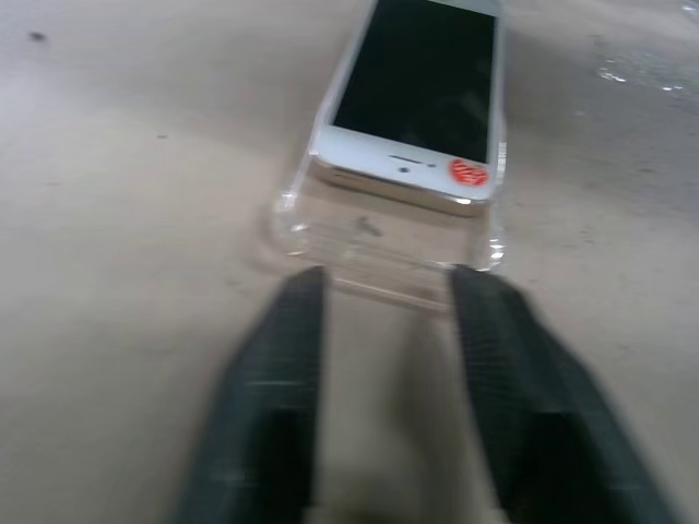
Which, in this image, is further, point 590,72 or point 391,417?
point 590,72

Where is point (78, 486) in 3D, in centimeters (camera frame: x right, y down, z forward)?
(-4.7, 3.9, 7.4)

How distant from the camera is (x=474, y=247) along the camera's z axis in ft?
0.398

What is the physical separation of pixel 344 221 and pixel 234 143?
0.045 m

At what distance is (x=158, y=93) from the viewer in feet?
0.469

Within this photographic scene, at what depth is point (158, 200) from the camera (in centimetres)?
11.7

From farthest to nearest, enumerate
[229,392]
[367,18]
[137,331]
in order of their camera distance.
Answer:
1. [367,18]
2. [137,331]
3. [229,392]

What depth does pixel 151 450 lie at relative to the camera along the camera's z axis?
78 mm

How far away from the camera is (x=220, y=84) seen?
150mm

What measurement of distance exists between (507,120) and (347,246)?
0.089 metres

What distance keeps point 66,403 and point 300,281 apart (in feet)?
0.174

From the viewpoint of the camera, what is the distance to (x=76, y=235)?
10.7 centimetres

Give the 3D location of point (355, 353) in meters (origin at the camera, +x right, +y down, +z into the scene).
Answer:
(0.001, 0.020, 0.097)

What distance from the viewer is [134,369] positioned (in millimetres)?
88

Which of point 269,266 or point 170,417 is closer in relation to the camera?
point 170,417

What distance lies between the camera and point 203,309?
9.9 centimetres

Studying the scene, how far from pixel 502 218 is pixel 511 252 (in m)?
0.013

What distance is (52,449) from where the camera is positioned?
7.7 centimetres

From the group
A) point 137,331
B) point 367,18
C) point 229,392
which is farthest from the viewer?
point 367,18

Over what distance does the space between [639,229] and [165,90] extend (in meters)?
0.161

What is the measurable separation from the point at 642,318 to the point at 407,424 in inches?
2.85

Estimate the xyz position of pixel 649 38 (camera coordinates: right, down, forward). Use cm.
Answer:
(15.9, -11.9, 22.5)

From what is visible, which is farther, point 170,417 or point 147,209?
point 147,209
